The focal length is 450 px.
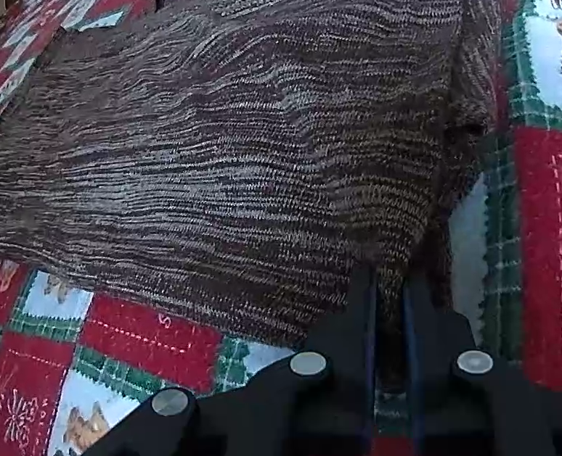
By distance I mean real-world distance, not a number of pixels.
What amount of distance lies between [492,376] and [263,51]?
0.178 m

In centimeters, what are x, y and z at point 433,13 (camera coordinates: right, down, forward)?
(6.3, -9.3, 16.8)

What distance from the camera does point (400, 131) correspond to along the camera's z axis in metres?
0.142

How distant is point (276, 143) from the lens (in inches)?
6.66

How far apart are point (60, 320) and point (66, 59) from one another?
0.948ft

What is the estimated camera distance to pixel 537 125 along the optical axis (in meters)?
0.129

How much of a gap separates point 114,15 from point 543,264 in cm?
49.0

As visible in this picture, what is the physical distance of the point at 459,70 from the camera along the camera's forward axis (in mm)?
147

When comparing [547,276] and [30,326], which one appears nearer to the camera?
[547,276]

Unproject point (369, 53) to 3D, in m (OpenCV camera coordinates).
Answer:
(0.035, -0.071, 0.168)

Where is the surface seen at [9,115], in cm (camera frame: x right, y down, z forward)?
(-27.4, -9.4, 37.2)

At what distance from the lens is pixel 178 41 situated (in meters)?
0.268

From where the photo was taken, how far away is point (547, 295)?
104 mm

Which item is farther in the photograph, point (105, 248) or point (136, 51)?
point (136, 51)

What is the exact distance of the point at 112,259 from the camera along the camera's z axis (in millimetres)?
193

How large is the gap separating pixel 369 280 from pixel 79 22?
54.3 cm

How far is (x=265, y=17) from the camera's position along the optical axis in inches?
8.68

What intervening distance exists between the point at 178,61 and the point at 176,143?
0.244 ft

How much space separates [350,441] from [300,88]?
141 millimetres

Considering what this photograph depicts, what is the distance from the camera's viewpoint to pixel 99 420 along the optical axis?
0.505ft

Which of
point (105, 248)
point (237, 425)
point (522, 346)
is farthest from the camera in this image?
point (105, 248)

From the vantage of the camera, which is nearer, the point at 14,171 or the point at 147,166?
the point at 147,166

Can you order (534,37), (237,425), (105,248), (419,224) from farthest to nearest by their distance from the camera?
1. (105,248)
2. (534,37)
3. (419,224)
4. (237,425)
